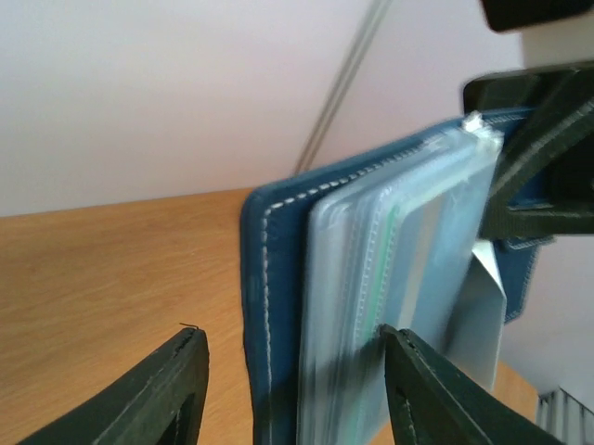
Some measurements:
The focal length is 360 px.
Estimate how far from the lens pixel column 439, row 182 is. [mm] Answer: around 94 mm
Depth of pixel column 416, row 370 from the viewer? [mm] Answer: around 75 mm
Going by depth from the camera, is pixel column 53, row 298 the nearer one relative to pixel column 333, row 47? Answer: yes
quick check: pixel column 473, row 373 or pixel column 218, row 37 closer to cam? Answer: pixel column 473, row 373
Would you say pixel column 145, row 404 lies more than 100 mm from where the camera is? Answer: no
